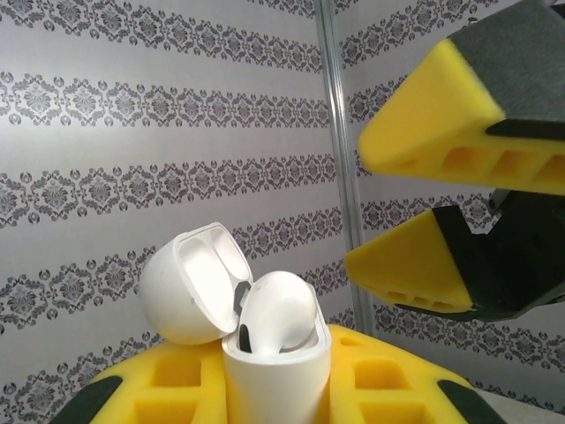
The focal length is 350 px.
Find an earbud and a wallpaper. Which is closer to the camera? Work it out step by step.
Earbud: pixel (277, 320), depth: about 6.7 cm
Wallpaper: pixel (513, 359), depth: about 67.3 cm
Comparison: 6.7 < 67.3
Closer to the camera: earbud
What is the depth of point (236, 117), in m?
0.699
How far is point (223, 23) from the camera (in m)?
0.691
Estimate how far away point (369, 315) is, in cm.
90.6
